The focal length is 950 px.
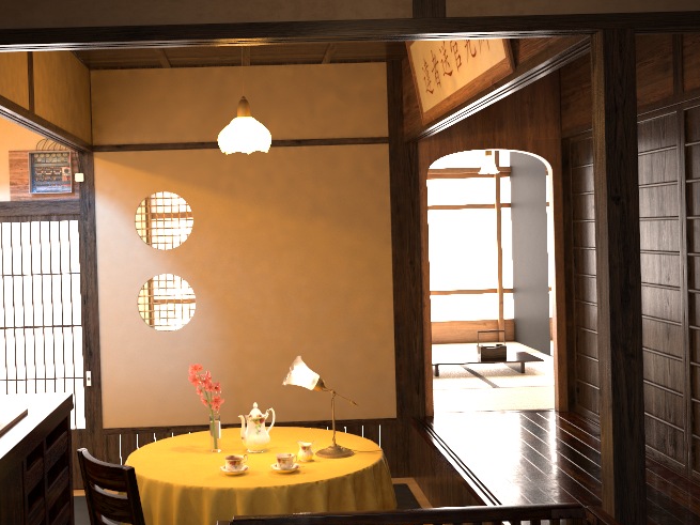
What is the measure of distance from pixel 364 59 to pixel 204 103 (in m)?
1.20

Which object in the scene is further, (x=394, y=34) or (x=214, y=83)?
(x=214, y=83)

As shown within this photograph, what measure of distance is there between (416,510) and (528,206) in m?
7.95

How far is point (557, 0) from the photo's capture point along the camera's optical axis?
10.0 feet

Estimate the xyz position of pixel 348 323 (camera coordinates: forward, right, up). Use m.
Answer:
(6.94, -0.01, -0.44)

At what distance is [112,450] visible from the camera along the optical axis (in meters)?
6.78

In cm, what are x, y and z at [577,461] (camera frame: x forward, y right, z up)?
(565, 131, -115)

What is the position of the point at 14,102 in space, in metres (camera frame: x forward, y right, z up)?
(4.46, -1.62, 0.78)

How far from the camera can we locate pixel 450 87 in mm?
5163

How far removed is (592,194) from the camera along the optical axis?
664 cm

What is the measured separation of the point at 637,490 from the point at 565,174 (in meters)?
4.22

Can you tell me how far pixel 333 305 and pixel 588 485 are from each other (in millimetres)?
2415

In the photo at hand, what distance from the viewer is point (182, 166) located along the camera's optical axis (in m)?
6.77

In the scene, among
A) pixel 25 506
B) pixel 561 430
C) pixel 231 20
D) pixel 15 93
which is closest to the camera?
pixel 231 20

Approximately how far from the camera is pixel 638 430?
3123 millimetres

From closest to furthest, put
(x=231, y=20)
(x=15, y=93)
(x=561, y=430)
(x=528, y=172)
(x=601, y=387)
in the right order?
(x=231, y=20) → (x=601, y=387) → (x=15, y=93) → (x=561, y=430) → (x=528, y=172)

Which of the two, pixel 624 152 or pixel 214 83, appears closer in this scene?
pixel 624 152

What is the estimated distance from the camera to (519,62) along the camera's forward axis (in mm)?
3999

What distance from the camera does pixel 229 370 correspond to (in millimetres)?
6856

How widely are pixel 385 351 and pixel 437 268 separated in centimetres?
867

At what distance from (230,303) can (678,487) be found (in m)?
3.22

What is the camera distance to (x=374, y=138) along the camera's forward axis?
22.7 ft

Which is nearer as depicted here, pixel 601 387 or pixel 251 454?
pixel 601 387
